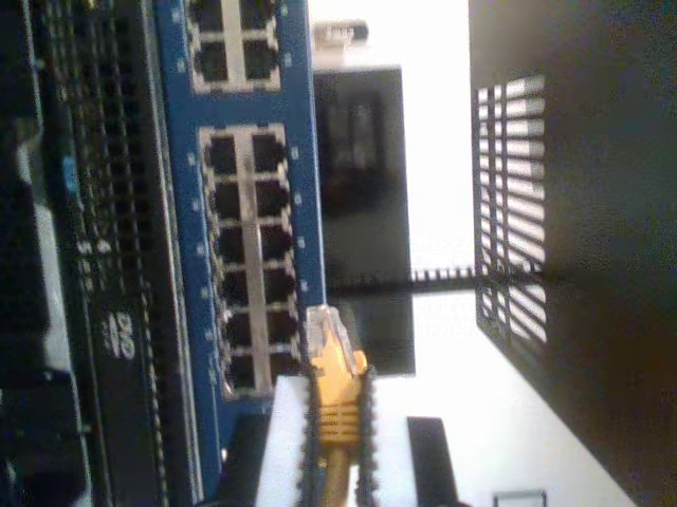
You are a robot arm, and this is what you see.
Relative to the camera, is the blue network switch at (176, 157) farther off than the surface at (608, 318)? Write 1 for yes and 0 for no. 0
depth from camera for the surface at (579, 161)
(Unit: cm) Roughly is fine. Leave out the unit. 38
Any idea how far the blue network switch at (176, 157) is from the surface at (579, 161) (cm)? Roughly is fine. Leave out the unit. 26
